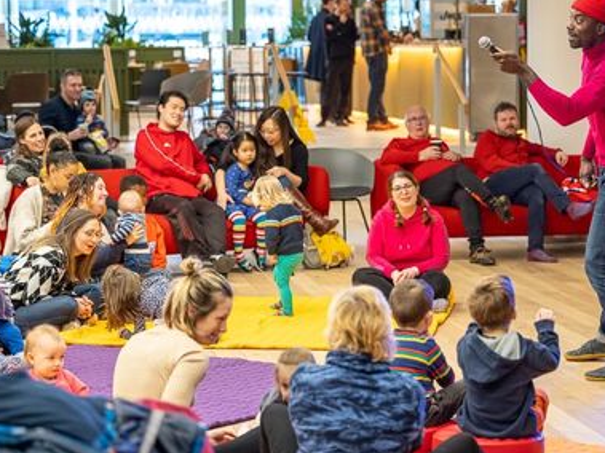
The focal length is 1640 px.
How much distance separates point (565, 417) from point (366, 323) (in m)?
2.28

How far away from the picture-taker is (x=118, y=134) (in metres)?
18.7

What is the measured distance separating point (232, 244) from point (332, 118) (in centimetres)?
979

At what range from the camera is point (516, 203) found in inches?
432

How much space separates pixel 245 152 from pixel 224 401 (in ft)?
13.1

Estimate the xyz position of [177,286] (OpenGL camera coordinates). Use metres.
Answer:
(-0.36, -0.18, -4.83)

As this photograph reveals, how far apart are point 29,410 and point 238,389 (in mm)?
4389

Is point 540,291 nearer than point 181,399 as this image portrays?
No

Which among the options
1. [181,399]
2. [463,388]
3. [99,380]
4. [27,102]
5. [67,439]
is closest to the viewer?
[67,439]

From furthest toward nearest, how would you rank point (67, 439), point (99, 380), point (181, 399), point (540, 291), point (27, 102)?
point (27, 102) → point (540, 291) → point (99, 380) → point (181, 399) → point (67, 439)

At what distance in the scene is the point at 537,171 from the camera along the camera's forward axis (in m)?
10.9

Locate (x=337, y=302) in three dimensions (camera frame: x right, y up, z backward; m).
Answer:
(0.10, -0.21, -4.61)

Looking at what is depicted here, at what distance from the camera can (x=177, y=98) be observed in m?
10.7

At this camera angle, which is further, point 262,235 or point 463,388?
point 262,235

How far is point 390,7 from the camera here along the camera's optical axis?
22.5 meters

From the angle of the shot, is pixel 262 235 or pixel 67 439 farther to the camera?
pixel 262 235

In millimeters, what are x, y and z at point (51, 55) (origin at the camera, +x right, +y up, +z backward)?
(-3047, 2088, -20142)

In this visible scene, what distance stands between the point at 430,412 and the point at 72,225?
325cm

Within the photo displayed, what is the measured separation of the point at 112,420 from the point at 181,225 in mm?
7492

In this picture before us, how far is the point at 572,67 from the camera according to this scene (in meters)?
15.6

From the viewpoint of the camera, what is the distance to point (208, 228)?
1042cm

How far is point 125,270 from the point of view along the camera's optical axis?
822 centimetres

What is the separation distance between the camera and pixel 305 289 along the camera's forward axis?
32.6 ft
